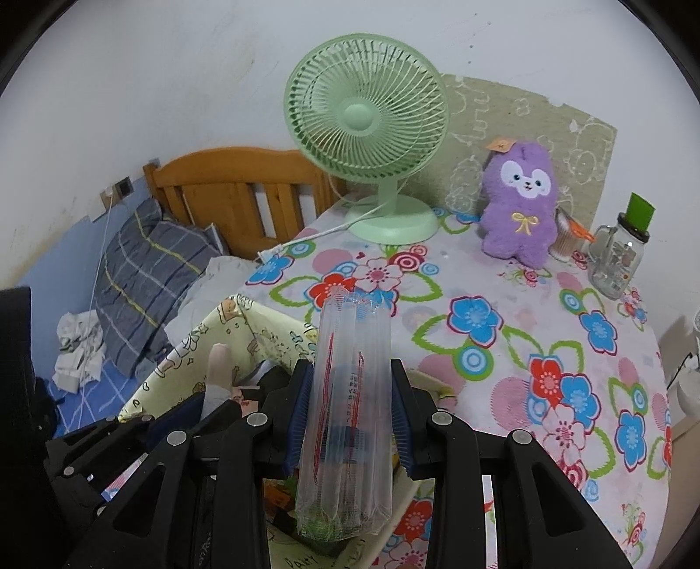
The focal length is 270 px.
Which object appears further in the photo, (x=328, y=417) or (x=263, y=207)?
(x=263, y=207)

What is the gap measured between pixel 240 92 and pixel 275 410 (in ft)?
2.480

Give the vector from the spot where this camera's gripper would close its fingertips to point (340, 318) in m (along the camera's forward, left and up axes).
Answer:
(-0.005, 0.005, 0.028)

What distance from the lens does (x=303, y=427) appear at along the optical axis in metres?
0.094

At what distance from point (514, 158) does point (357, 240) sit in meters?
0.313

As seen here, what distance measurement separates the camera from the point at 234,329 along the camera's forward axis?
0.227 meters

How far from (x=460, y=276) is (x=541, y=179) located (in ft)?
0.745

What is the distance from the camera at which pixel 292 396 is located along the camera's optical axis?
9.2 cm

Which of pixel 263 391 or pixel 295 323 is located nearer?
pixel 295 323

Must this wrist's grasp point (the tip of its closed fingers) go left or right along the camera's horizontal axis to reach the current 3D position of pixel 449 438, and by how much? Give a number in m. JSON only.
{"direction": "right", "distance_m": 0.029}

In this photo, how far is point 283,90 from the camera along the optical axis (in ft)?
1.540

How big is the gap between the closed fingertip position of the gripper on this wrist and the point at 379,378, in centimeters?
2.2

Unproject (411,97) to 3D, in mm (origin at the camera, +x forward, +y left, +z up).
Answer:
(239, -72, 231)

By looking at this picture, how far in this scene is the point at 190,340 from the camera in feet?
0.625

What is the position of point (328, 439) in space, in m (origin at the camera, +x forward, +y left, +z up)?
(0.098, 0.008, -0.056)

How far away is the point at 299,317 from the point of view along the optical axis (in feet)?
1.090

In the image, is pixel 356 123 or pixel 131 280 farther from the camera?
pixel 131 280

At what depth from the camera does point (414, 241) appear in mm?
429

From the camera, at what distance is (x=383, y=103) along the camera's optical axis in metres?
0.248

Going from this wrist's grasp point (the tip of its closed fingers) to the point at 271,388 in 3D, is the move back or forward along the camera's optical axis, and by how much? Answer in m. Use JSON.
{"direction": "forward", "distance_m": 0.102}

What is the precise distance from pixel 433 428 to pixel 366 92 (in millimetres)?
326

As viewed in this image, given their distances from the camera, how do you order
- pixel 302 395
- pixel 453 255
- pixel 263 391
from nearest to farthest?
pixel 302 395 < pixel 263 391 < pixel 453 255

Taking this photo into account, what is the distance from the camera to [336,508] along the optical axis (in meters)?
0.086

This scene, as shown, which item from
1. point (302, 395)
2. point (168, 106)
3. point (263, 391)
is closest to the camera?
point (302, 395)

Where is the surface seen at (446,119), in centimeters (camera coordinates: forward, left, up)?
(25.9, -12.0, 22.0)

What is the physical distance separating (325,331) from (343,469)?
0.062 meters

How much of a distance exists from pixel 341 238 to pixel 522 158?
0.354 meters
